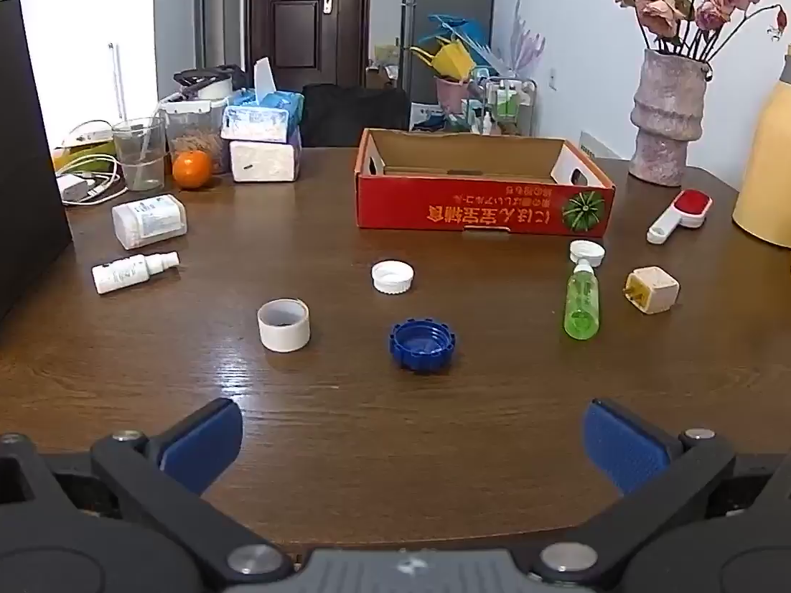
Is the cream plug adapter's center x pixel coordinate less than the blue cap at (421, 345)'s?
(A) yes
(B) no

(B) no

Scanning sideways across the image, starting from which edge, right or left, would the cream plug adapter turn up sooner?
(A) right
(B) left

(A) right

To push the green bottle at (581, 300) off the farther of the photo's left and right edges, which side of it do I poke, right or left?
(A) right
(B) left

(A) right

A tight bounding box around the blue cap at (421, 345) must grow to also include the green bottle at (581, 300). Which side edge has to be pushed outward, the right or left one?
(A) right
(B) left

(A) right

